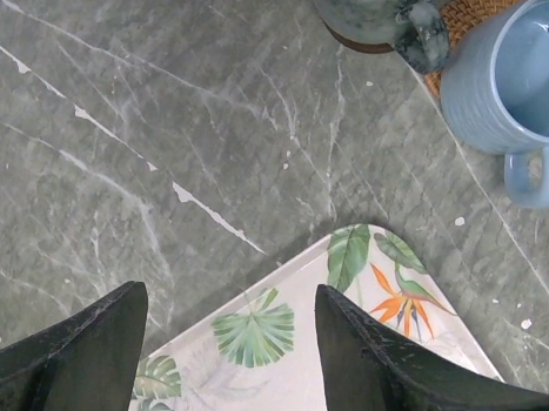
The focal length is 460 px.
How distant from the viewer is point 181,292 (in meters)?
0.397

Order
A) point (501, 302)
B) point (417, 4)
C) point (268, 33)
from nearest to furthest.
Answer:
point (417, 4) < point (501, 302) < point (268, 33)

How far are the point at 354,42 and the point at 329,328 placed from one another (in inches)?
12.19

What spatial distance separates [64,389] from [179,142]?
0.335m

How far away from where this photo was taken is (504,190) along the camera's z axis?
36.8cm

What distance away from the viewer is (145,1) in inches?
15.99

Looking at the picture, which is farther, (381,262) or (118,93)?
(118,93)

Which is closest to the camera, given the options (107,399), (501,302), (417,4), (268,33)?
(107,399)

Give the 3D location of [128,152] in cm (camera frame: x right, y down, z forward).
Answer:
(-12.9, -4.7, 40.5)

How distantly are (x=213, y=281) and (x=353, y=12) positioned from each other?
0.232 m

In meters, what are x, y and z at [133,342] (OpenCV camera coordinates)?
(-0.040, 0.039, 0.127)

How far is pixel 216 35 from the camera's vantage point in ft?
1.305

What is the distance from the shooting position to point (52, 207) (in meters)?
0.413

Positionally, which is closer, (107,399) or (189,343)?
(107,399)

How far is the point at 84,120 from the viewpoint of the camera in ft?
1.348

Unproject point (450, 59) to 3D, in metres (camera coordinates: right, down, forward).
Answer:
(0.130, -0.107, 0.355)

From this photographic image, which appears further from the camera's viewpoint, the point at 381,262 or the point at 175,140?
the point at 175,140

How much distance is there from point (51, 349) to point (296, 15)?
361 mm

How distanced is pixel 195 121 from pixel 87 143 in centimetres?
10.3

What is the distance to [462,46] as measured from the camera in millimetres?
342

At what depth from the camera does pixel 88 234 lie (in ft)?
1.338

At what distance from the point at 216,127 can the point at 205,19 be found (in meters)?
0.092

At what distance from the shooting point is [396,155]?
0.378 metres
